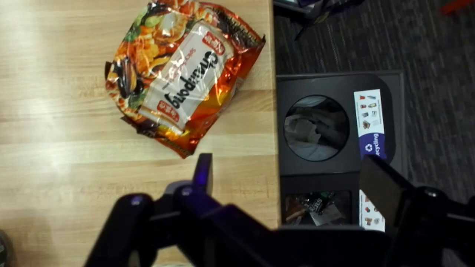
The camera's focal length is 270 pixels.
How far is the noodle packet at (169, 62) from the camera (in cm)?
29.0
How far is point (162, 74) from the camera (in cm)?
29.0
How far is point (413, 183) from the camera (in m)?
1.38
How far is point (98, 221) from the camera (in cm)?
33.2
